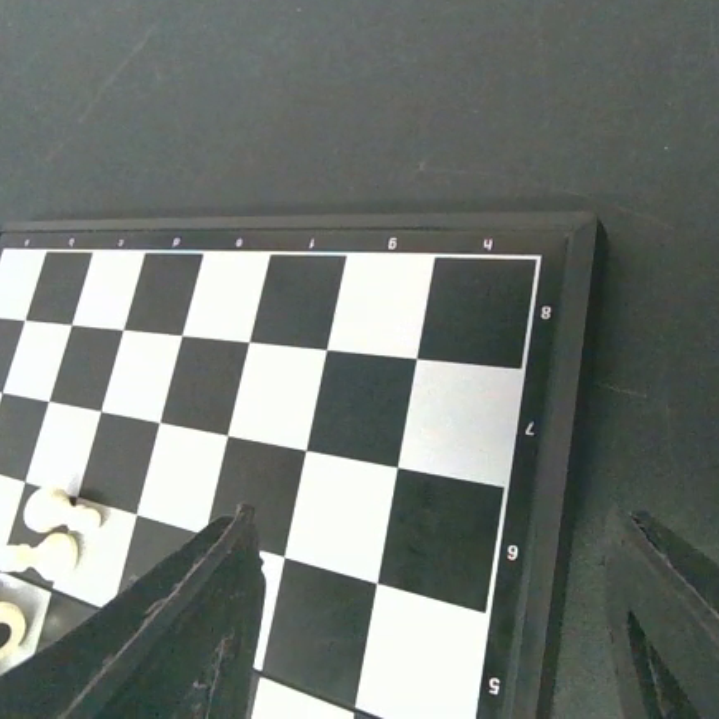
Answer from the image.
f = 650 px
Q: how should the end effector move to reach the pawn seen at (53, 557), relative to itself
Use m.
A: left 0.127, then down 0.096, then forward 0.088
Q: What lateral offset separates the small square chessboard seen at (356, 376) from the gripper's fingertips? Use m.
A: left 0.022
Q: How deep is the small square chessboard relative to the fingertips, in the gripper's pointing direction? Use m. Leave out the unit.
A: 0.098
